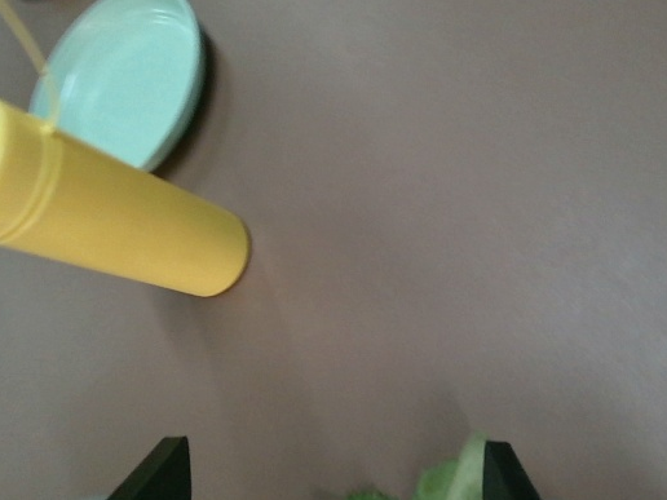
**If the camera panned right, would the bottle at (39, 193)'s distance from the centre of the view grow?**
yes

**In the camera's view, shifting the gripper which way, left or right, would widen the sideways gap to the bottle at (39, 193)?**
right

